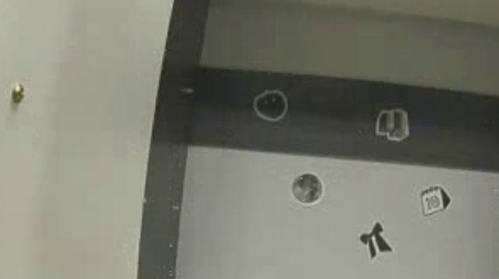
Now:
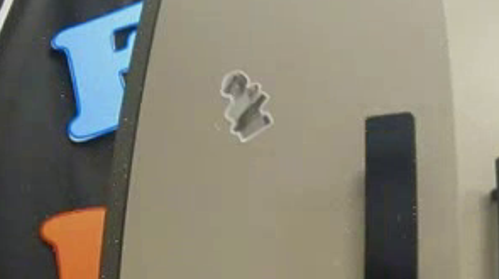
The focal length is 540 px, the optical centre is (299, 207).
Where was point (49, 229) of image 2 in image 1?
hidden
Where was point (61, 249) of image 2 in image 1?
hidden
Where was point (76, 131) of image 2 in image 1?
hidden
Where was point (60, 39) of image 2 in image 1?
out of view
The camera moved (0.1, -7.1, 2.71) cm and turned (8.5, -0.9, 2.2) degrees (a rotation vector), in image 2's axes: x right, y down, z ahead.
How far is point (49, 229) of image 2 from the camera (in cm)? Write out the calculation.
Same point in image 1: hidden, so can't triangulate
Depth by eye: about 95.4 cm
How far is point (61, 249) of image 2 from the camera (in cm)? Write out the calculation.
Same point in image 1: hidden, so can't triangulate
Depth by eye: about 94.7 cm
